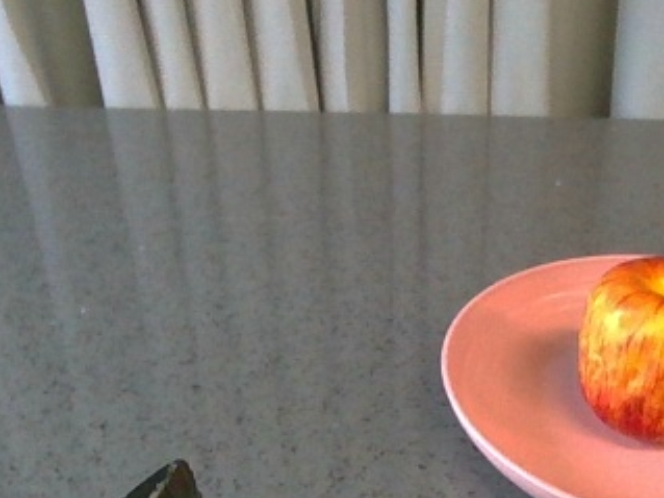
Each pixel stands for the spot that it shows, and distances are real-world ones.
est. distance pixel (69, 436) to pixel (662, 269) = 10.0 inches
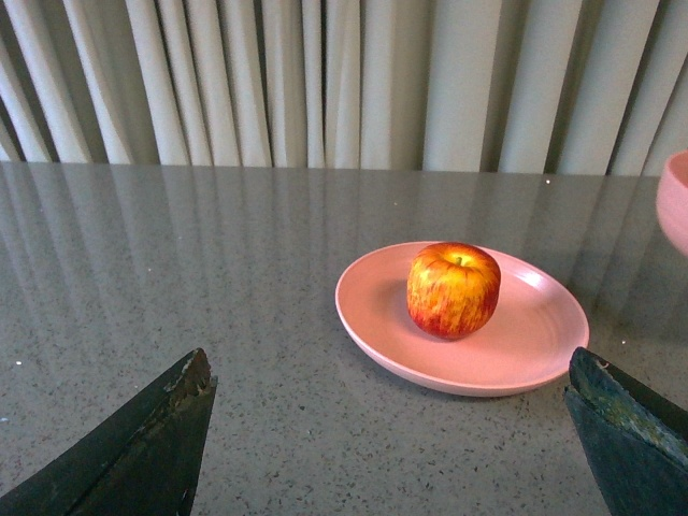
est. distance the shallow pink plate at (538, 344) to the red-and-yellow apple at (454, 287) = 3.6 inches
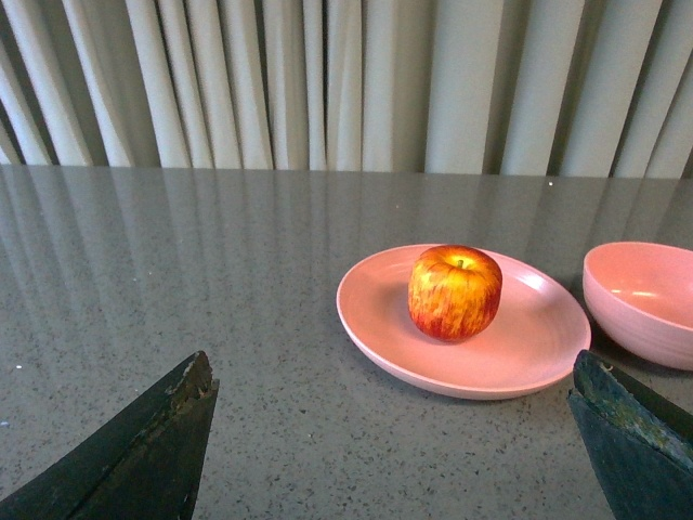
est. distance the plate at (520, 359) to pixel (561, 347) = 1.3 inches
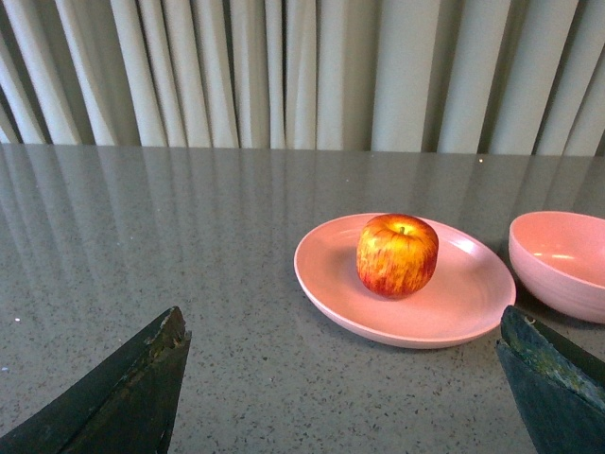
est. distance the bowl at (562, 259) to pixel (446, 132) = 15.8 inches
